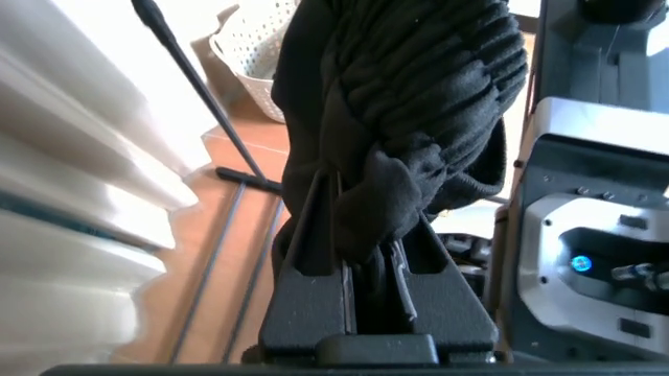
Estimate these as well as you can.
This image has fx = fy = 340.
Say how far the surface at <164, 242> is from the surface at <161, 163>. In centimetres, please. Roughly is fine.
I'd say 27 centimeters.
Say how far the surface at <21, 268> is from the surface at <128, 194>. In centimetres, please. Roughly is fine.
I'd say 32 centimeters.
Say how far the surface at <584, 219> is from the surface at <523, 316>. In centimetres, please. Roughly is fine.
I'd say 12 centimeters.
